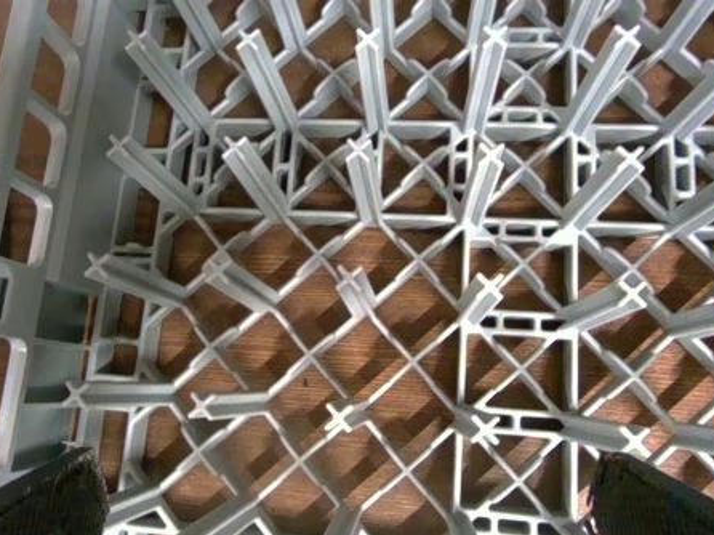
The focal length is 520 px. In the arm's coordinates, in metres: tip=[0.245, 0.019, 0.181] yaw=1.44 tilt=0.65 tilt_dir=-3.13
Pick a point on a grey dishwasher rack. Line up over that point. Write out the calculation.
Grey dishwasher rack: at (402, 289)
Going straight down, the gripper lands at: (387, 428)
Gap right in the image ≈ 0.009 m
Gap up in the image ≈ 0.075 m
Image right, in the arm's axes = (cos(yaw), sin(yaw)) = (cos(1.44), sin(1.44)) = (0.130, 0.991)
Image up, in the arm's axes = (-sin(yaw), cos(yaw)) = (-0.991, 0.130)
Move = gap right × image right + gap up × image up = 0.009 × (0.130, 0.991) + 0.075 × (-0.991, 0.130) = (-0.073, 0.019) m
New position = tip + move = (0.245, 0.019) + (-0.073, 0.019) = (0.172, 0.038) m
Distance to move = √((-0.073)² + 0.019²) = 0.075 m
Lined up to begin with (within 0.02 m)? 0.075 ≥ 0.02, so no
